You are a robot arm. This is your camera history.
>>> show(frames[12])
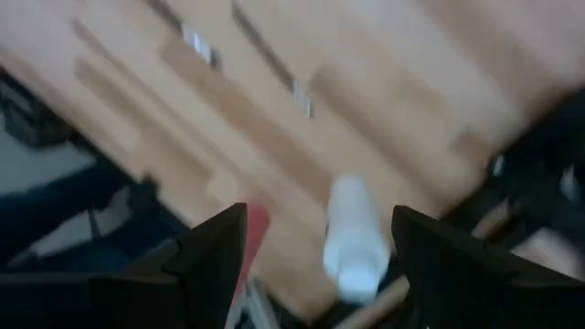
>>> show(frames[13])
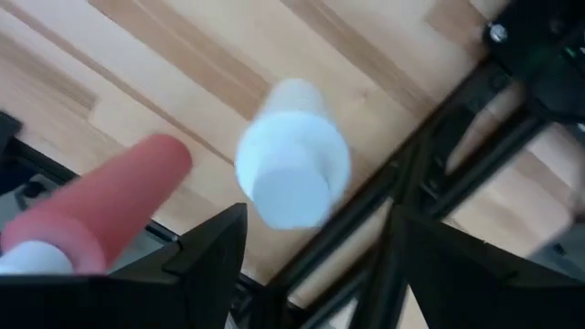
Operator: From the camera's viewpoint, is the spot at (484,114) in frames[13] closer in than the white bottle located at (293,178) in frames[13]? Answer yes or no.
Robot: no
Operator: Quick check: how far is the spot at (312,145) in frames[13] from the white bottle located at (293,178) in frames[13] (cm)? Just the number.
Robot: 2.1
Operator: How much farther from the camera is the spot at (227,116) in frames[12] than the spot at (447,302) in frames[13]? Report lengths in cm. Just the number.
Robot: 27.0
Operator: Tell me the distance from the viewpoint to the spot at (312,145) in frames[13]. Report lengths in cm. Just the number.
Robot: 11.8
